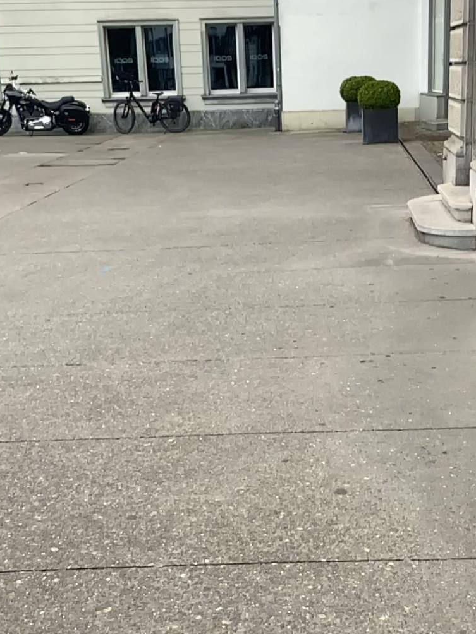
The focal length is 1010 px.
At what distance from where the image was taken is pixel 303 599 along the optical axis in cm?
288

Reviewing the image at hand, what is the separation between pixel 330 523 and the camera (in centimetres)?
334

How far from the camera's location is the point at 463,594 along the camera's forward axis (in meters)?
2.85

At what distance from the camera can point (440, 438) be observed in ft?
13.3

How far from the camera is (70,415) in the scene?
4.53 metres

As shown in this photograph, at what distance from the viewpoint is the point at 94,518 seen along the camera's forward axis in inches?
138

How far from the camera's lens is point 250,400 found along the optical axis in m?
4.65

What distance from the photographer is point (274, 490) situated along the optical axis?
3631mm

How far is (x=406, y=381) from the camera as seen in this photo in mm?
4831

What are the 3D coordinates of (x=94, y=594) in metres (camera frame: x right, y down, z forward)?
(-0.43, 0.82, 2.99)
